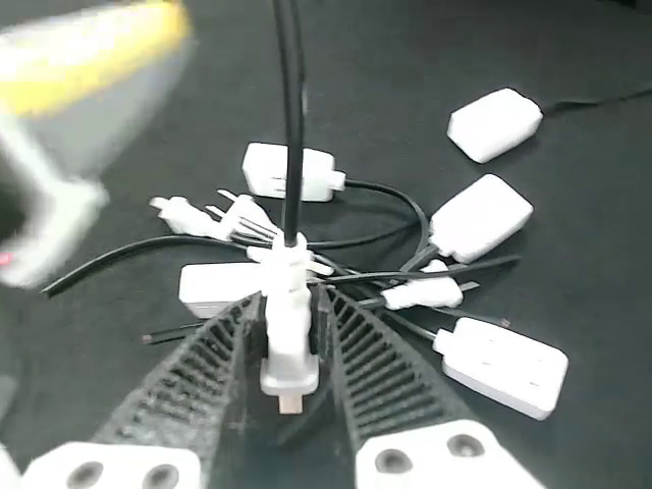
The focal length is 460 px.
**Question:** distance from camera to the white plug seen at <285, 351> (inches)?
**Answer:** 5.0 inches from the camera.

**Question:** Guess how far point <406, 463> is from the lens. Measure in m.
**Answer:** I'd say 0.074 meters.

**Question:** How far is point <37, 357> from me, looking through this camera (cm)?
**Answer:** That's 25.0 centimeters.

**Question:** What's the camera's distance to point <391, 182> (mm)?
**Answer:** Somewhere near 292 millimeters.

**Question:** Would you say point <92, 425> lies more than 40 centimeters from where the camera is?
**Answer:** no

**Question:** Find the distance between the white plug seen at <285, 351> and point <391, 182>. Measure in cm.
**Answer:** 18.7 centimeters or so.

